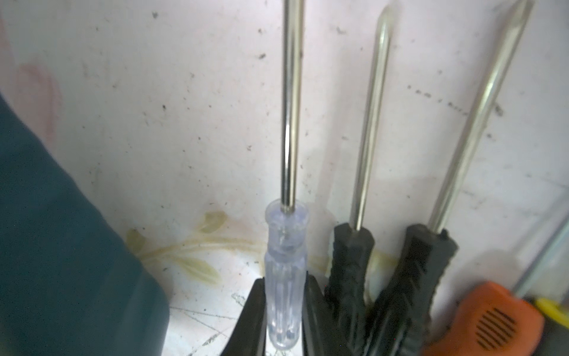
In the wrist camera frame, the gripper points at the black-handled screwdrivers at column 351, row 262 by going up.
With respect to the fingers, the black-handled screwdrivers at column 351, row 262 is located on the right.
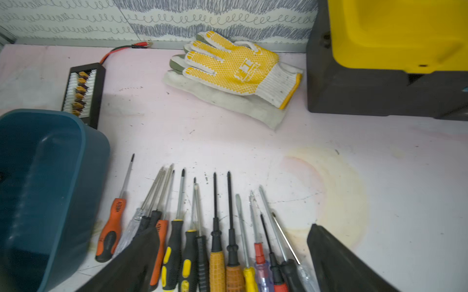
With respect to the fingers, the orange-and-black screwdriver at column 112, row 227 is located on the left.
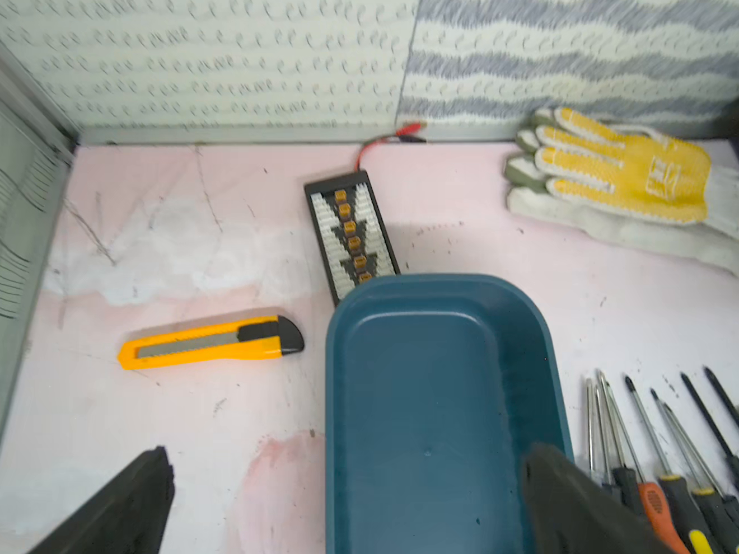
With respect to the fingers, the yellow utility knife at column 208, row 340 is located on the left.
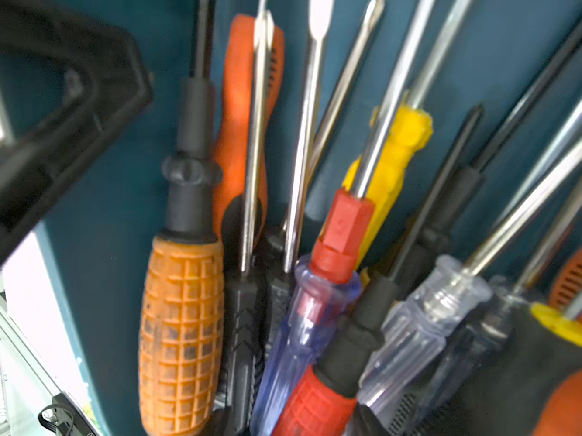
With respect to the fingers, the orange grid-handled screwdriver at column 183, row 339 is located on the left.
